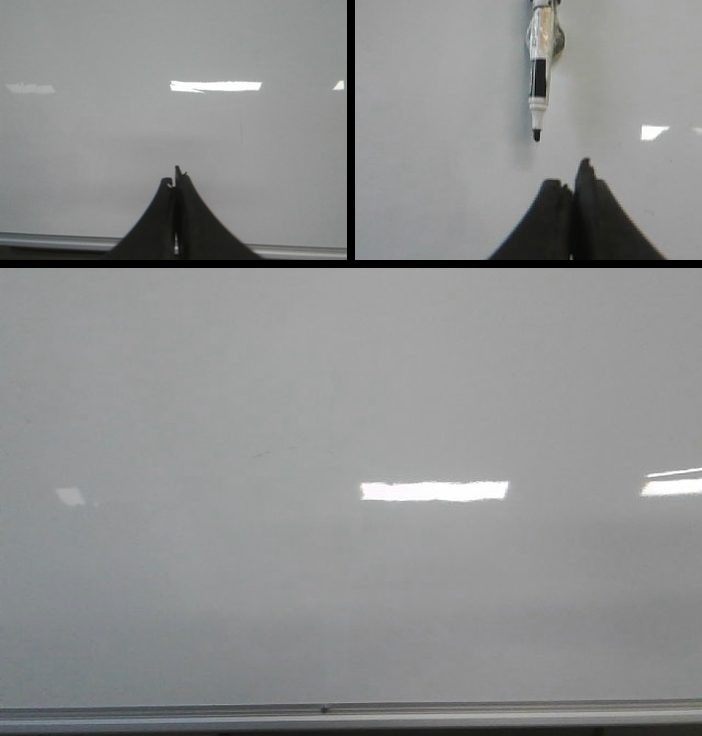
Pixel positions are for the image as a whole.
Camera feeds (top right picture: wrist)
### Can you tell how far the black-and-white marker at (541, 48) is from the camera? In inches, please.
The depth is 13.8 inches.

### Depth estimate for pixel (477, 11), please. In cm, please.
39.2 centimeters or so.

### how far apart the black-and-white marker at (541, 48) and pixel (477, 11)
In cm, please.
It's about 7.3 centimeters.

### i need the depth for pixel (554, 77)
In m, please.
About 0.376 meters.

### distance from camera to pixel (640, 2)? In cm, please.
It's roughly 37.2 centimeters from the lens.

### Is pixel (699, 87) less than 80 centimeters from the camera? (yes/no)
Yes

